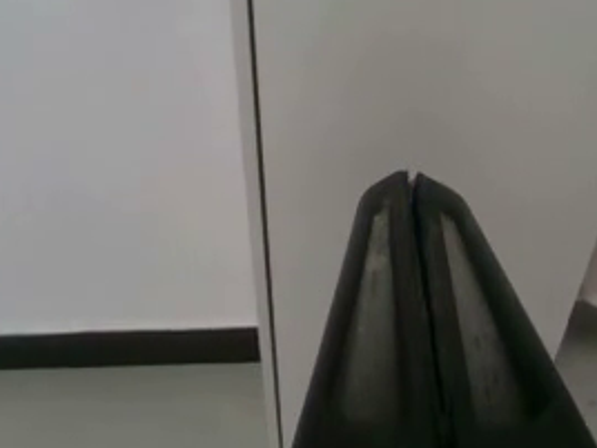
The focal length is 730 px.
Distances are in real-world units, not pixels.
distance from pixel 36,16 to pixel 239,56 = 38 cm
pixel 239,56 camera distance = 39 cm
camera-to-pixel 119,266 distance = 91 cm
